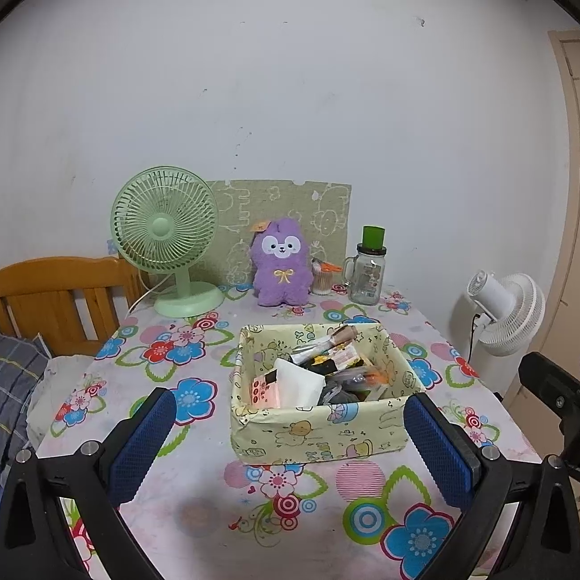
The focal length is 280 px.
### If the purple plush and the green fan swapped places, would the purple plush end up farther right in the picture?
no

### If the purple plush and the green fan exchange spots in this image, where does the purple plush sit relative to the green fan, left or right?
left

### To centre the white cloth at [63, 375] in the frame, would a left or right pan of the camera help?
left

